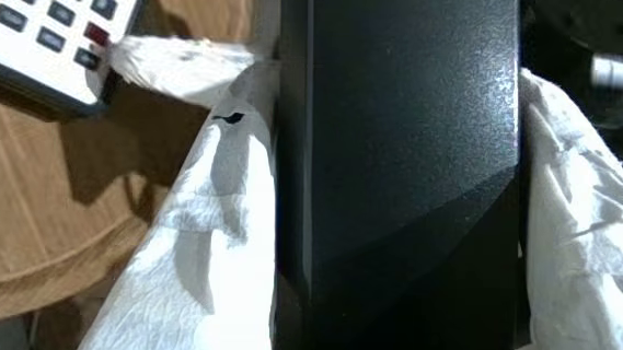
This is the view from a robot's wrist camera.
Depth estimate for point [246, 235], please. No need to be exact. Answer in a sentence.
Point [246, 235] has a depth from the camera of 8cm.
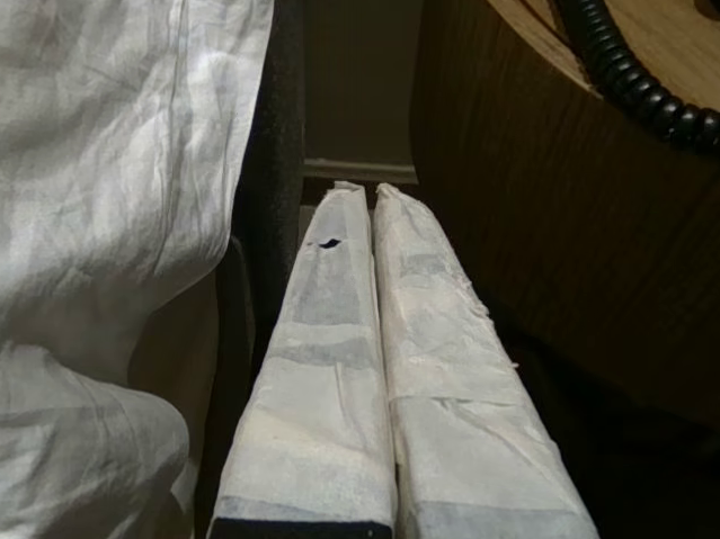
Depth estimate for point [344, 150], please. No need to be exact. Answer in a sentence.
Point [344, 150] has a depth from the camera of 88cm.
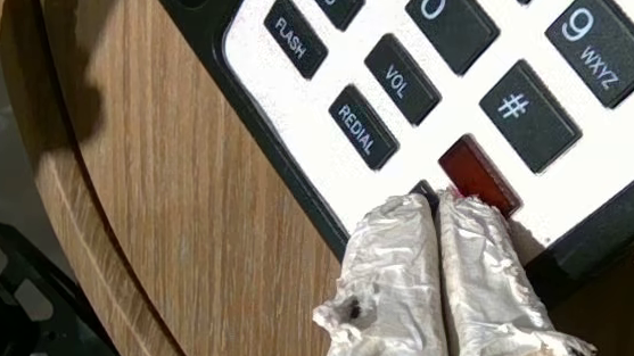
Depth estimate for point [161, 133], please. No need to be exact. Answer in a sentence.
Point [161, 133] has a depth from the camera of 22cm.
